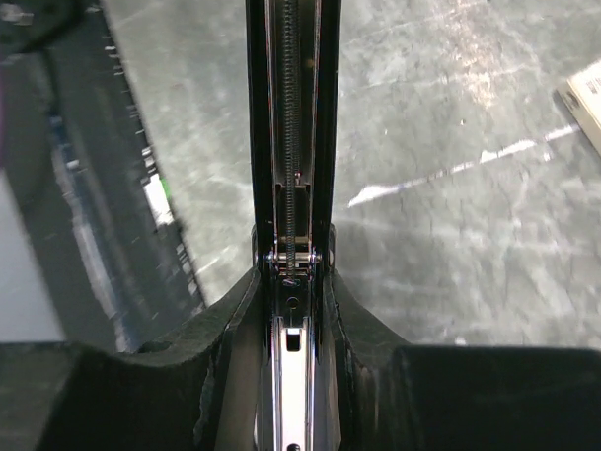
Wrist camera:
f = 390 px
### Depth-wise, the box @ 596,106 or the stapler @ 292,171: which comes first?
The stapler

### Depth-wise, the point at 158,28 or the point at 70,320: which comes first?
The point at 158,28

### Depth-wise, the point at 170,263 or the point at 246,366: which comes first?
The point at 246,366

